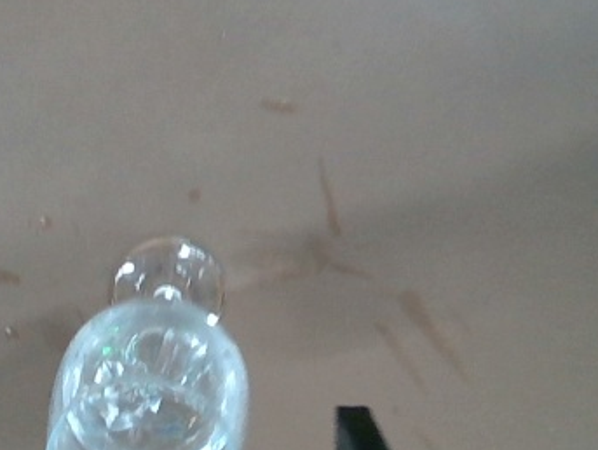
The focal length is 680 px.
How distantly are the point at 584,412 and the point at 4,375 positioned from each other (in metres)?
0.369

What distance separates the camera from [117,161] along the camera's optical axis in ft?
1.286

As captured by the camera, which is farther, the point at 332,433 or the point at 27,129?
the point at 332,433

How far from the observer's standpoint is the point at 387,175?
0.416 metres

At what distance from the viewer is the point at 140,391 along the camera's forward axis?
236mm

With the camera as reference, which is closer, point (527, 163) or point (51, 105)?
point (51, 105)

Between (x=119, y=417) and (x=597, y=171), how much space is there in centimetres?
33.1

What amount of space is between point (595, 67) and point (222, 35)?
0.222 m

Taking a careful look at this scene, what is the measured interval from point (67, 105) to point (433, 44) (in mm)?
219

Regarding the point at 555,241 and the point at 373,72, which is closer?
the point at 373,72

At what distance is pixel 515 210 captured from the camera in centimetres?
43.1

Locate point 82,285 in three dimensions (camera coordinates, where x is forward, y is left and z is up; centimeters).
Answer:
(40.4, 13.3, -3.7)

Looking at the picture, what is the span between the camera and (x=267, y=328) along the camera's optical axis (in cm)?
42.5

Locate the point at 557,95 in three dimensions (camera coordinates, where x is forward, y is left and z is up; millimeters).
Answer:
(420, -152, 78)

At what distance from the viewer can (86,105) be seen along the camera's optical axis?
1.257ft

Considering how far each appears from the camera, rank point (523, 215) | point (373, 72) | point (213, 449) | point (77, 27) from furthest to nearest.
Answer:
point (523, 215) → point (373, 72) → point (77, 27) → point (213, 449)

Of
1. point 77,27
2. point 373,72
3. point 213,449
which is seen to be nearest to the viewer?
point 213,449

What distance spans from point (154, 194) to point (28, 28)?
0.122m

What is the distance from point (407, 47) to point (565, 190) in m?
0.131

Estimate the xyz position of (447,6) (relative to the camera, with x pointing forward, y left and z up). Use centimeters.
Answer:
(40.1, -8.6, 12.8)

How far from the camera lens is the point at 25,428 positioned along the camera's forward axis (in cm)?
41.7

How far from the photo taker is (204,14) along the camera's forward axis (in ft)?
1.254

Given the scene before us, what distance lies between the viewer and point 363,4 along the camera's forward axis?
394mm
